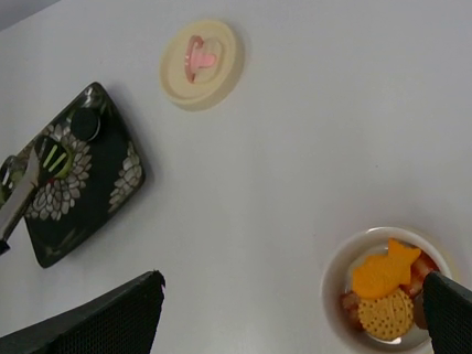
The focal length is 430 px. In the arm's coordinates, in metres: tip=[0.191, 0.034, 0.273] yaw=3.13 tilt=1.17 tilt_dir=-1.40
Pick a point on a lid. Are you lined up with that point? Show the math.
Lid: pixel (203, 59)
Where the gripper would land if it went straight down: (400, 310)
Gap right in the picture ≈ -0.218 m
Gap up in the picture ≈ 0.299 m
Picture right, in the arm's axes = (cos(yaw), sin(yaw)) = (cos(3.13), sin(3.13)) = (-1.000, 0.012)
Picture up, in the arm's axes = (-sin(yaw), cos(yaw)) = (-0.012, -1.000)
Move = gap right · picture right + gap up · picture up = -0.218 · (-1.000, 0.012) + 0.299 · (-0.012, -1.000) = (0.214, -0.302) m
Target = tip + move = (0.191, 0.034) + (0.214, -0.302) = (0.405, -0.268) m
Length of the move = √(0.214² + (-0.302)²) = 0.370 m
Lined up (within 0.02 m)? 0.370 ≥ 0.02, so no
